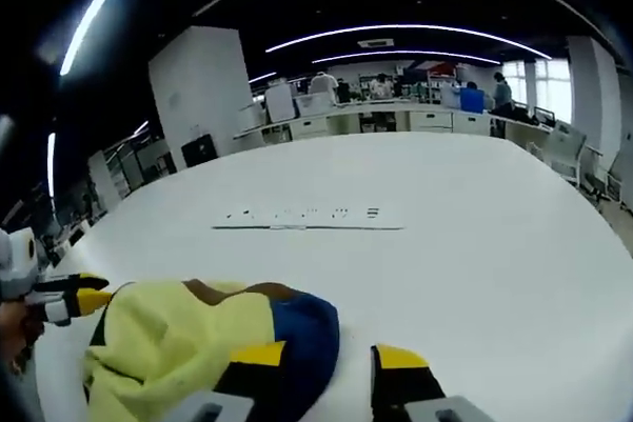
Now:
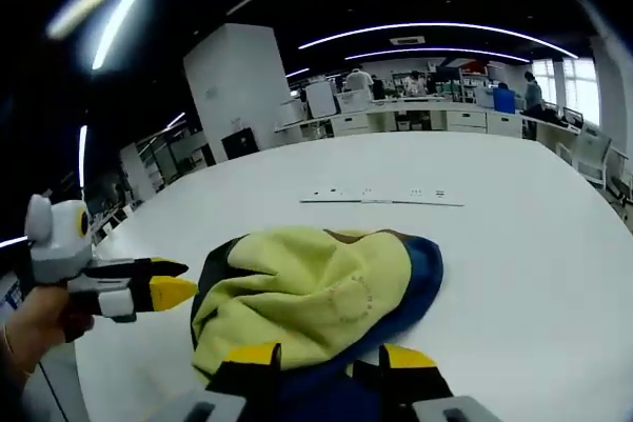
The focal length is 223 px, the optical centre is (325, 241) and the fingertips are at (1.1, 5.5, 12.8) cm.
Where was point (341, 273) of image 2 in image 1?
[175, 361]
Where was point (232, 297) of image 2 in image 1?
[98, 365]
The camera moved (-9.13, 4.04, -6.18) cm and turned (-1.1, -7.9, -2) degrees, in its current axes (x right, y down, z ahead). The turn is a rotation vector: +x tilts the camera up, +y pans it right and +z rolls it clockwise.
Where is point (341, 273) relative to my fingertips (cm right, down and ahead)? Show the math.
Same point in image 1: (175, 361)
Lens distortion: too large to triangulate
Estimated depth ~ 16.7 cm
Right of the camera = (x - centre x) * depth / focal length = (341 - 325) * 16.7 / 223 = 1.2 cm
Down from the camera = (y - centre y) * depth / focal length = (273 - 241) * 16.7 / 223 = 2.4 cm
From the fingertips = (right, down, depth) - fingertips = (1.2, 2.4, 16.7) - (1.1, 5.5, 12.8) = (0.1, -3.1, 3.9) cm
Would the fingertips close on that exact spot? no
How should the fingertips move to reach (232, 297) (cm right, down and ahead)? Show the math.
Same point in image 1: (98, 365)
Lens distortion: too large to triangulate
Estimated depth ~ 17.1 cm
Right of the camera ~ -7.8 cm
Down from the camera ~ 4.7 cm
From the fingertips = (right, down, depth) - fingertips = (-7.8, 4.7, 17.1) - (1.1, 5.5, 12.8) = (-8.9, -0.8, 4.3) cm
Would the fingertips close on that exact spot? no
